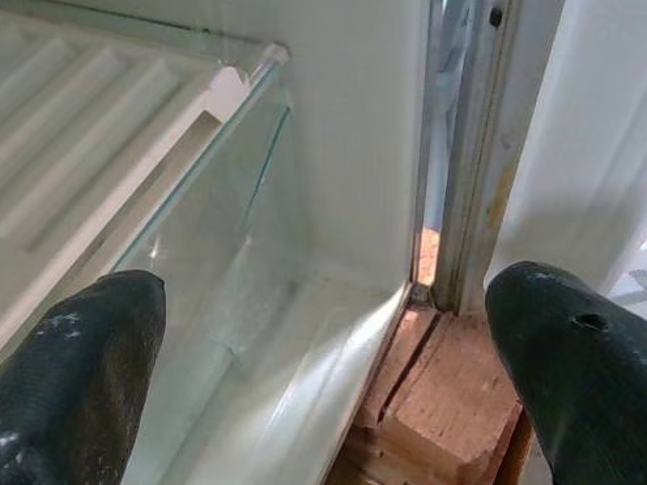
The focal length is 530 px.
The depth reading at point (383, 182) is 14.6 inches.
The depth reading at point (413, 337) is 19.5 inches.
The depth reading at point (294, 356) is 16.5 inches.
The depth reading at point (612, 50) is 9.9 inches.
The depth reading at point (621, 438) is 2.6 inches.
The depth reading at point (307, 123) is 13.8 inches.
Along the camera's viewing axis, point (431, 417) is 17.9 inches out.
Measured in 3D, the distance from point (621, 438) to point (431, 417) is 16.2 inches.
